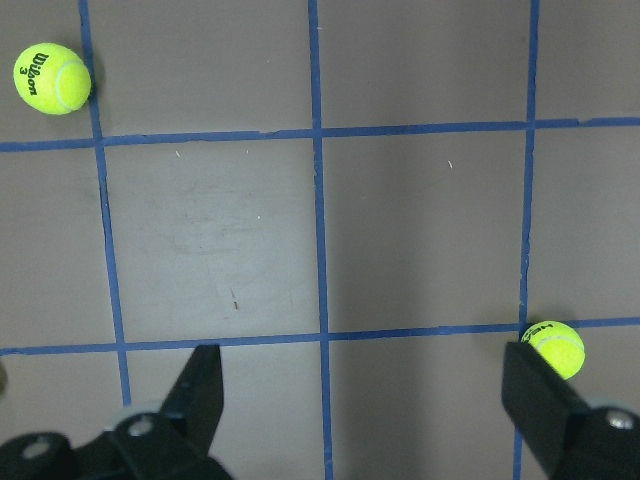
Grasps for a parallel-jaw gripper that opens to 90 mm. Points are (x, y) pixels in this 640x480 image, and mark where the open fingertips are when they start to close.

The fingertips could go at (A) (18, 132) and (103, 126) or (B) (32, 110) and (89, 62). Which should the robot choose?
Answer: B

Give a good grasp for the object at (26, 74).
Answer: [[47, 123], [66, 36]]

